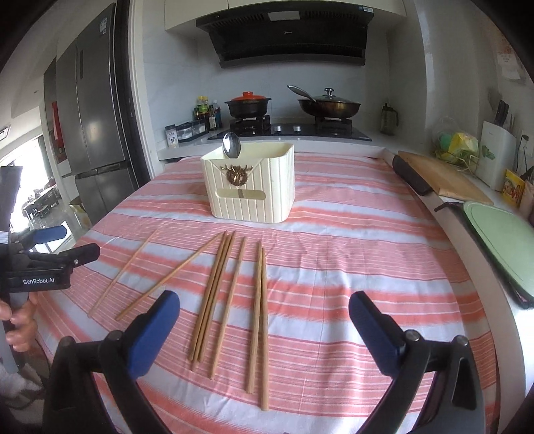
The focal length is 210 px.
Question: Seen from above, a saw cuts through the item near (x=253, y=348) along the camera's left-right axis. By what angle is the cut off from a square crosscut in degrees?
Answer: about 4 degrees

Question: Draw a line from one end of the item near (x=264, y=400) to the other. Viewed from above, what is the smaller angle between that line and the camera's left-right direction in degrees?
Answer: about 89 degrees

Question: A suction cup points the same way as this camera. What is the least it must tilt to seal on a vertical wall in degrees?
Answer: about 33 degrees

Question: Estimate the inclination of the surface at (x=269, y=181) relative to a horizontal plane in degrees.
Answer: about 89 degrees

